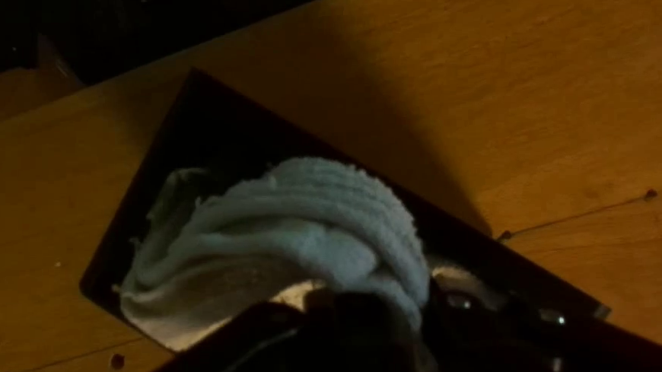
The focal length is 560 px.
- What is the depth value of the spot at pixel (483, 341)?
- It's roughly 0.108 m from the lens.
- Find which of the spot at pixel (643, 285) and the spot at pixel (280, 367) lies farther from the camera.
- The more distant is the spot at pixel (643, 285).
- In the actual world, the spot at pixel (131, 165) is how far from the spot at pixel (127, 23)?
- About 0.979 m.
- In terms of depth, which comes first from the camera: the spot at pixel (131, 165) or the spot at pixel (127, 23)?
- The spot at pixel (131, 165) is closest.
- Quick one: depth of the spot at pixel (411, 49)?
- Roughly 0.285 m from the viewpoint.
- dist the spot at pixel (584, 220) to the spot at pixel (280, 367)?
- That's roughly 0.214 m.
